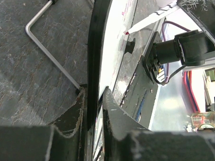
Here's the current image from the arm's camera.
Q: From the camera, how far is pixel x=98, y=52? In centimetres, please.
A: approximately 7.5 centimetres
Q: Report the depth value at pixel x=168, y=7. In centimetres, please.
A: approximately 20.1 centimetres
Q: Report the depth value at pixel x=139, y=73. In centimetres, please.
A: approximately 44.4 centimetres
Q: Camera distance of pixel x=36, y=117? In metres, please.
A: approximately 0.194 metres
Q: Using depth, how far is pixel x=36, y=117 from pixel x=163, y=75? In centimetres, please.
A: approximately 45.1 centimetres
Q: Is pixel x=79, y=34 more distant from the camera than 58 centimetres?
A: no
